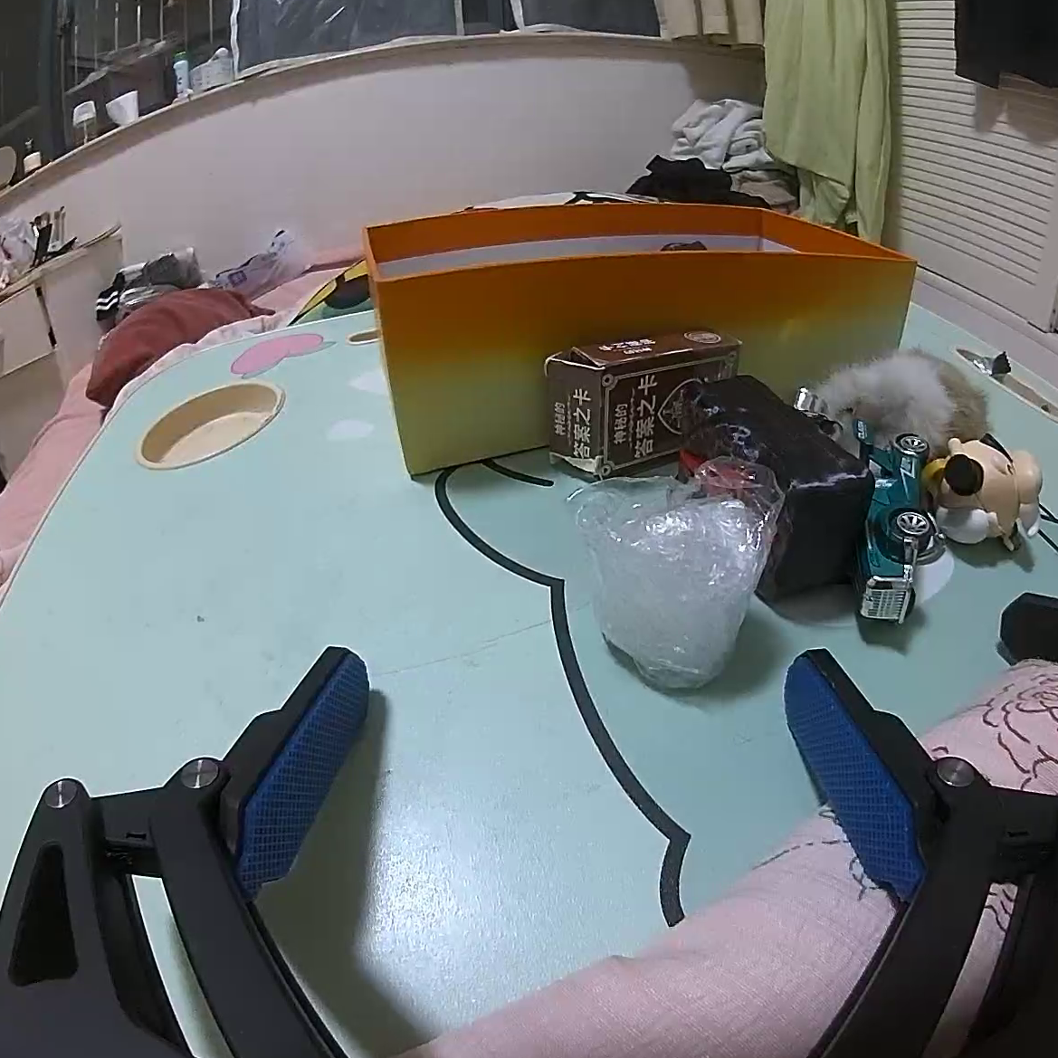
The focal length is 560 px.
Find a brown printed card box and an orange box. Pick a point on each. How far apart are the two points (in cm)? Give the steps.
Brown printed card box: at (614, 418), depth ~ 16.3 cm
Orange box: at (478, 296), depth ~ 15.2 cm
Difference in the image plane ~ 5.3 cm
Depth difference = 16.3 - 15.2 = 1.1 cm
Straight-line distance = sqrt(difference in the image plane**2 + depth difference**2) = sqrt(5.3**2 + 1.1**2) = 5.4 cm
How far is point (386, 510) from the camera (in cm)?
16.5
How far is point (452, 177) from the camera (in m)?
1.145
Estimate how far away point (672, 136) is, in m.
1.183
